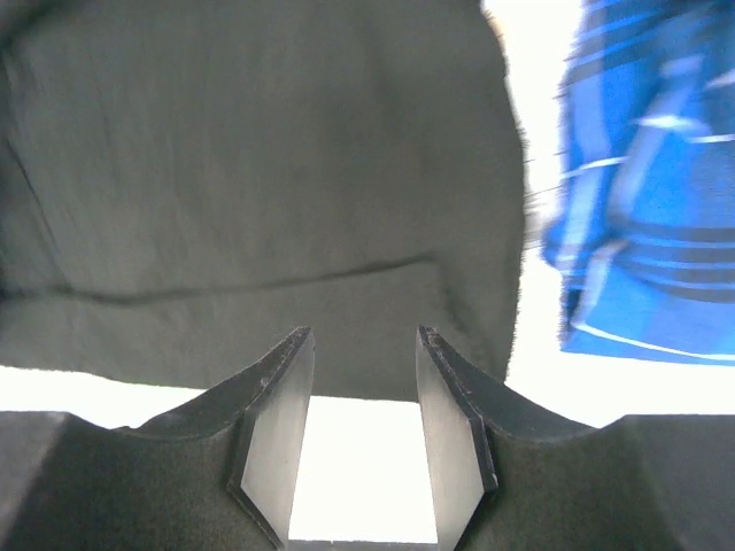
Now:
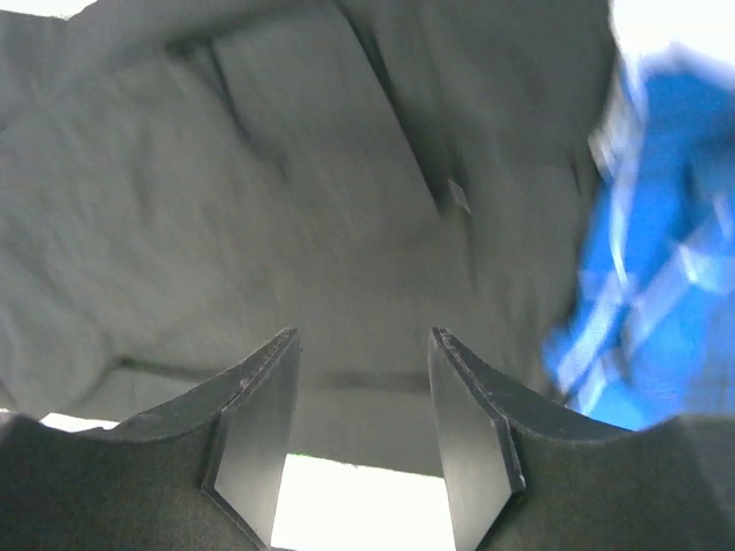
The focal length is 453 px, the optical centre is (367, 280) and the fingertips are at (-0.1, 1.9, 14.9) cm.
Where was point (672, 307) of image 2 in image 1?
[655, 155]
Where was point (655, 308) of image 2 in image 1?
[640, 160]
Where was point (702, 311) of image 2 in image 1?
[682, 158]
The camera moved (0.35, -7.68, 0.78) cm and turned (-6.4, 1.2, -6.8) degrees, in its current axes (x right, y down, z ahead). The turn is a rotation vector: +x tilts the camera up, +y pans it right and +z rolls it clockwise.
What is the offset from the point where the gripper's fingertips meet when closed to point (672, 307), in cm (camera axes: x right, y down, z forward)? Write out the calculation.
Match in image 1: (655, 155)
Lens distortion: small
Corrected for the turn = (655, 155) rotated by (6.4, -1.2, 6.8) degrees = (667, 137)
Shift in y = 137 − 307 = -170 px
Pixels from centre = 137 − 280 = -143 px
Depth = (focal length × move down − pixels from centre × move ahead) / shift = (453 × (-7.68) − (-143) × 0.78) / (-170) = (-3479.04 − (-111.54)) / (-170) = -3367.5 / (-170) = 19.8 cm
Right of the camera ≈ 13.5 cm
Down from the camera ≈ 1.2 cm
From the fingertips = (right, down, depth) − fingertips = (13.5, 1.2, 19.8) − (-0.1, 1.9, 14.9) = (13.6, -0.7, 4.9) cm
Would the fingertips close on that exact spot? no
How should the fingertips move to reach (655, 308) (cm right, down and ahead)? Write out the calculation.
Match in image 1: (640, 160)
Lens distortion: small
Corrected for the turn = (640, 160) rotated by (6.4, -1.2, 6.8) degrees = (651, 140)
Shift in y = 140 − 308 = -168 px
Pixels from centre = 140 − 280 = -140 px
Depth = (focal length × move down − pixels from centre × move ahead) / shift = (453 × (-7.68) − (-140) × 0.78) / (-168) = (-3479.04 − (-109.2)) / (-168) = -3369.84 / (-168) = 20.1 cm
Right of the camera = (x − centre x) × depth / focal length = (655 − 367) × 20.1 / 453 = 12.8 cm
Down from the camera = (y − centre y) × depth / focal length = (308 − 280) × 20.1 / 453 = 1.2 cm
From the fingertips = (right, down, depth) − fingertips = (12.8, 1.2, 20.1) − (-0.1, 1.9, 14.9) = (12.9, -0.7, 5.2) cm
Would the fingertips close on that exact spot? no
